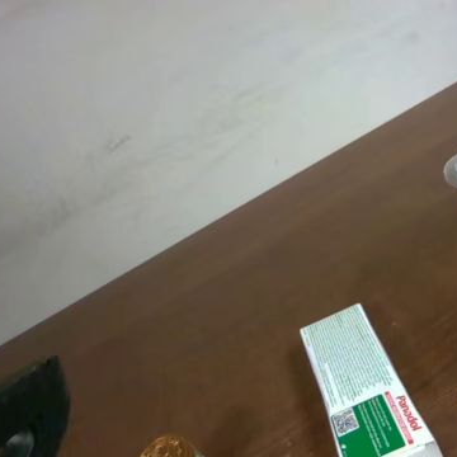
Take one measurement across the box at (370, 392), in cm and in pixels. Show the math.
True size ~ 4.8 cm
Opposite edges: (327, 414), (398, 379)
Size in pixels = sqrt((398 - 327)**2 + (414 - 379)**2) = 79 px
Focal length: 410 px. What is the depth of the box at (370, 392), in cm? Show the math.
Depth = focal length * true size / size in pixels = 410 * 4.8 / 79 = 24.9 cm
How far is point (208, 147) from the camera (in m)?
0.596
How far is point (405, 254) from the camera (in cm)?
37.9
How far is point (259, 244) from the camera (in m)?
0.520
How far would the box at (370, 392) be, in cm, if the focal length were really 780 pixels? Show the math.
Depth = focal length * true size / size in pixels = 780 * 4.8 / 79 = 47.4 cm
